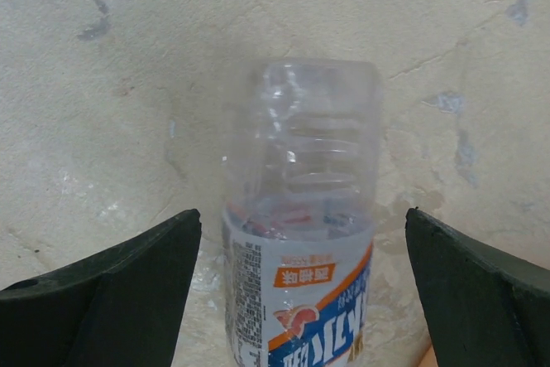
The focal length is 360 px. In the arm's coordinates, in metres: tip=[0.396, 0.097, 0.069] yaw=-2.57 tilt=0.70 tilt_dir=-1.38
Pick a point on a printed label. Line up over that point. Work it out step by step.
Printed label: at (297, 282)
Going straight down, the gripper lands at: (300, 236)
Gap right in the image ≈ -0.003 m
Gap up in the image ≈ -0.016 m
Image right, in the arm's axes = (cos(yaw), sin(yaw)) = (cos(-2.57), sin(-2.57)) = (-0.841, -0.541)
Image up, in the arm's axes = (-sin(yaw), cos(yaw)) = (0.541, -0.841)
Move = gap right × image right + gap up × image up = -0.003 × (-0.841, -0.541) + (-0.016) × (0.541, -0.841) = (-0.006, 0.015) m
Goal = tip + move = (0.396, 0.097) + (-0.006, 0.015) = (0.390, 0.112) m
Length of the move = √((-0.006)² + 0.015²) = 0.016 m
Lined up before the move (within 0.02 m)? 0.016 < 0.02, so yes
